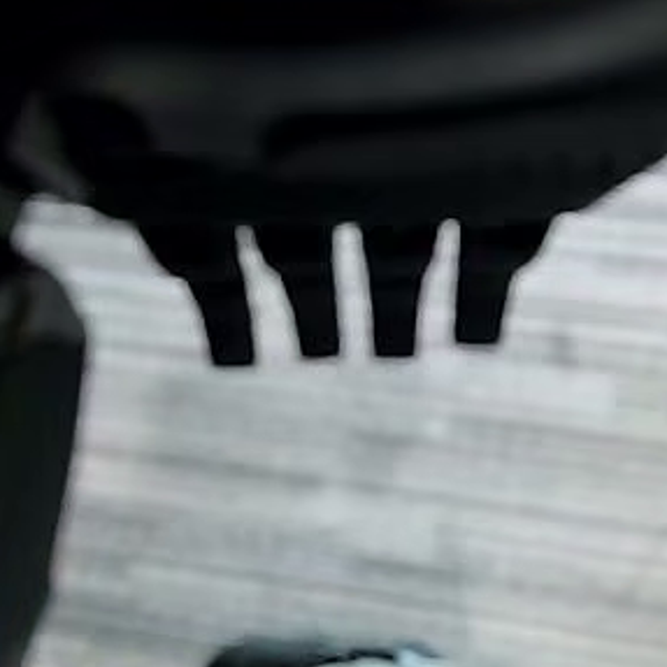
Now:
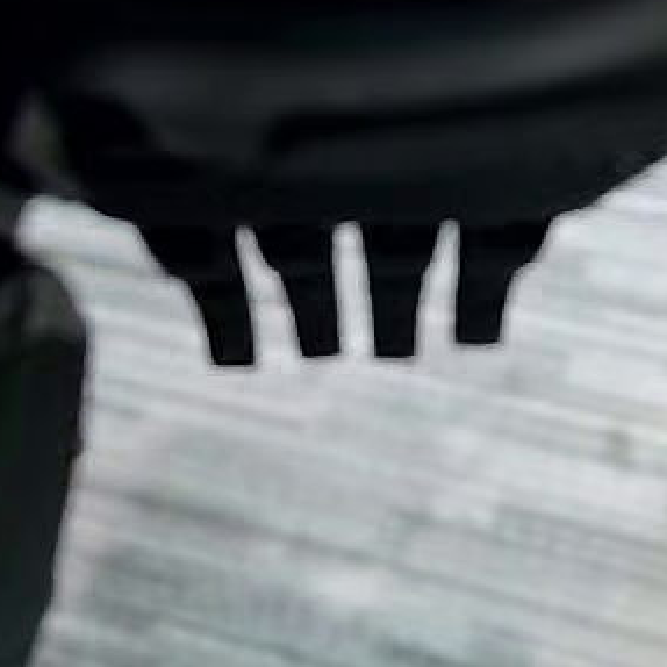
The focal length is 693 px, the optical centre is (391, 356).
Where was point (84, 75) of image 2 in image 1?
on the gripper
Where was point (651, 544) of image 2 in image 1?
[598, 436]
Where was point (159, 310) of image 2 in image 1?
[95, 262]
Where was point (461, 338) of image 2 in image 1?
on the gripper
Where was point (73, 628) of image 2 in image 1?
hidden
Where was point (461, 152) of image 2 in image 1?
on the gripper
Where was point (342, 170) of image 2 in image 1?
on the gripper
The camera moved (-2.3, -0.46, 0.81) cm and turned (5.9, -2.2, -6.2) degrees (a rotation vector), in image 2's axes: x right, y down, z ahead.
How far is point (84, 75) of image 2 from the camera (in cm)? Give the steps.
In image 1: it moves with the camera, so can't triangulate
Depth ≈ 5.0 cm
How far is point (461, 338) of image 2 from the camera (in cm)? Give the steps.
In image 1: it moves with the camera, so can't triangulate
Depth ≈ 14.5 cm
